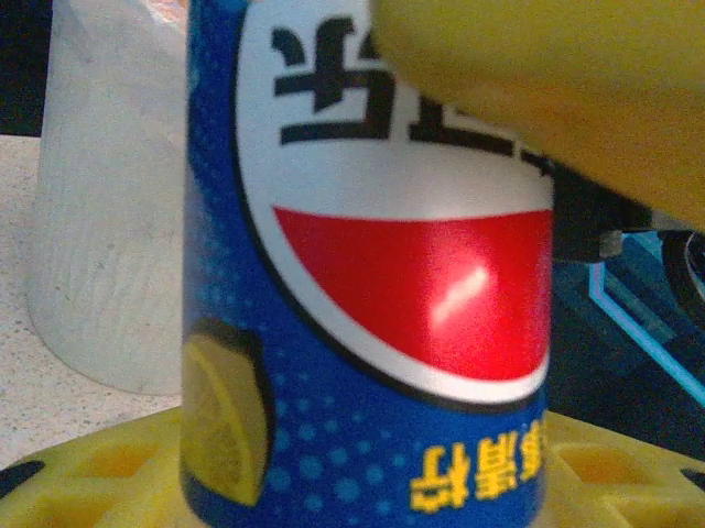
<question>The surface at 679,326 vs the surface at 111,296: is the first one nearer the camera?</question>
<answer>no</answer>
<question>Is the surface at 299,490 nearer to the camera than the surface at 66,68, or the other way round?</question>
<answer>the surface at 299,490</answer>
<question>Check whether the surface at 114,453 lies at a greater depth than the surface at 585,268.</question>
<answer>no</answer>
<question>How far is the surface at 599,444 from me, looking through this camera?</question>
<answer>69 mm</answer>
